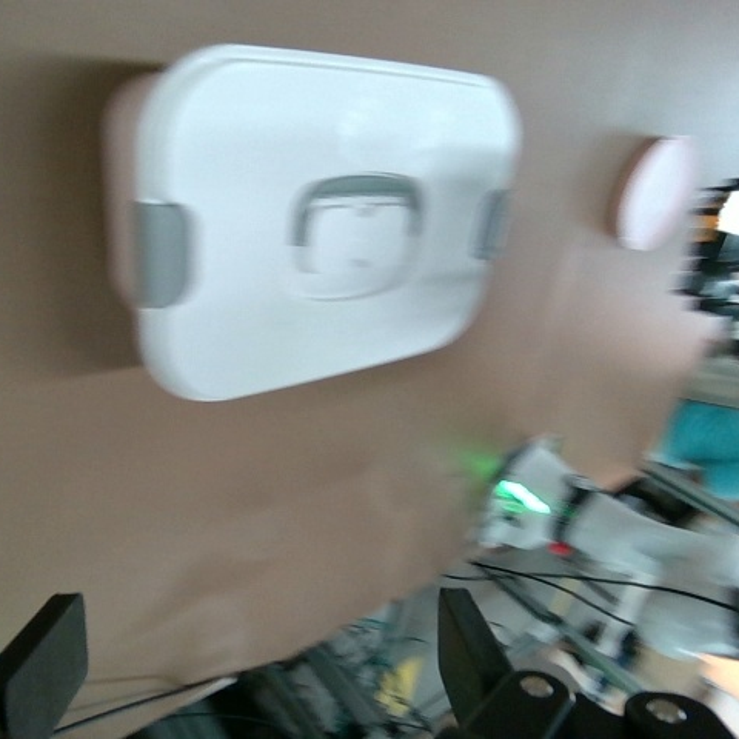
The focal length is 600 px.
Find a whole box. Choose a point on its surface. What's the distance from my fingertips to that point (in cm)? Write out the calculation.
Where the fingertips would meet: at (266, 601), depth ≈ 16.4 cm
Whole box: at (314, 308), depth ≈ 45.5 cm
Ahead = object depth − fingertip depth = 45.5 − 16.4 = 29.1 cm
Right of the fingertips ≈ 1.9 cm
Down from the fingertips ≈ -11.4 cm
Distance = √(ahead² + right² + down²) = √(29.1² + 1.9² + (-11.4)²) = 31.3 cm
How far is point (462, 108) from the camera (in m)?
0.458
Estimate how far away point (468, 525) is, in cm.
113.6
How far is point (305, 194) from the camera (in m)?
0.408
